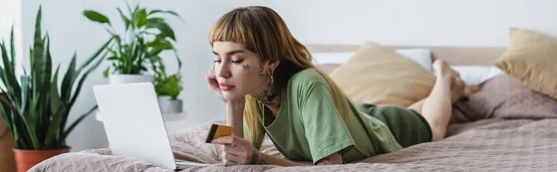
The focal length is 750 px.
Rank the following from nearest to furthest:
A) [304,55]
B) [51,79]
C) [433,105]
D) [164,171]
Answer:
[164,171] → [304,55] → [433,105] → [51,79]

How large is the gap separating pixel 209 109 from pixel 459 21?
145 cm

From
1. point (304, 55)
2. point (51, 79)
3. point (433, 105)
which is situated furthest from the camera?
point (51, 79)

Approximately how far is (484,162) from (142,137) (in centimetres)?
79

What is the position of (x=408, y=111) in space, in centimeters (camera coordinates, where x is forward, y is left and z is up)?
(251, -43, -9)

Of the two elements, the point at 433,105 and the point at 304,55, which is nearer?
the point at 304,55

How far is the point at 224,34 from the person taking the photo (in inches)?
66.4

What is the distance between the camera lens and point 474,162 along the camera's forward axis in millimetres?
1754

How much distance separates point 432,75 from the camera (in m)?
3.11

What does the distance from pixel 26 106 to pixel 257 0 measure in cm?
130

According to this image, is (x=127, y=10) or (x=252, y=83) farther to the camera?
(x=127, y=10)

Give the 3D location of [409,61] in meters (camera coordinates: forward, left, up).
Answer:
(3.16, -0.55, 0.11)

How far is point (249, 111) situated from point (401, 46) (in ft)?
5.69

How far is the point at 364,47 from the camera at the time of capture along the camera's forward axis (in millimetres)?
3305

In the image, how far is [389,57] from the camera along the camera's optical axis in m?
3.20

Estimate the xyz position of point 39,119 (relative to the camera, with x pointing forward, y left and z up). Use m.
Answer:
(3.31, 1.05, -0.15)

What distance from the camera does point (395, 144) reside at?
2.14 metres

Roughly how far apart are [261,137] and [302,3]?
1.92m

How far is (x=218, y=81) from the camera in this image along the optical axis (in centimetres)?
171

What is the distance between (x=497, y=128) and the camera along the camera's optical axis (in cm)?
263

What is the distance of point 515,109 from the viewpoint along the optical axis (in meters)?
2.84

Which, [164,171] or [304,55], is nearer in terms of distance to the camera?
[164,171]

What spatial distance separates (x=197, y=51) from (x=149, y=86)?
2.60 metres
